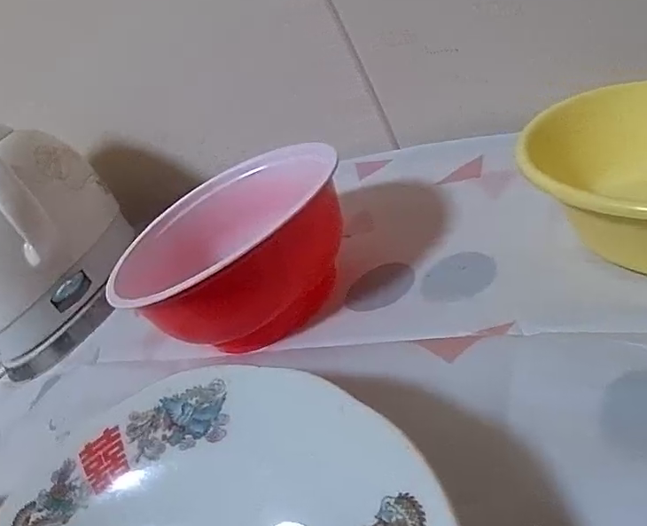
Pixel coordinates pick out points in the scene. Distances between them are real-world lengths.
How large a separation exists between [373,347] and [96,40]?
1.110 ft

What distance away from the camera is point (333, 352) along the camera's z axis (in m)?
0.208

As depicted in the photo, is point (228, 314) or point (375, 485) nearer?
point (375, 485)

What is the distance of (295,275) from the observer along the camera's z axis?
0.707 feet

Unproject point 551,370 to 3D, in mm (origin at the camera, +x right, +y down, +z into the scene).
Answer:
(70, 31, 154)

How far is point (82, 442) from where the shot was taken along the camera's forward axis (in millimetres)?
181

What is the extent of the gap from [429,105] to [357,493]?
27.3cm

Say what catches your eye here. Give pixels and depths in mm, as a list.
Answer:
- red plastic bowl (242, 255): 194 mm

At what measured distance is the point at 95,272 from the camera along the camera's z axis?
361 millimetres

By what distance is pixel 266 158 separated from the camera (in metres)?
0.285

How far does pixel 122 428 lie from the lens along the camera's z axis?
0.582 feet

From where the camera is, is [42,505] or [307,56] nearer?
[42,505]

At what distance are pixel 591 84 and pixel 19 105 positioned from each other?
1.494 feet

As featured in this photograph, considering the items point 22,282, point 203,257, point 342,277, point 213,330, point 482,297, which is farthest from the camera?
point 22,282

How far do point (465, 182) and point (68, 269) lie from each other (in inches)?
10.07

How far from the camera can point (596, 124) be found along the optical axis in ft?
0.711

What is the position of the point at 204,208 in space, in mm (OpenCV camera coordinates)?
(-64, -31, 289)

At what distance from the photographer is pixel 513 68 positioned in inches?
11.73
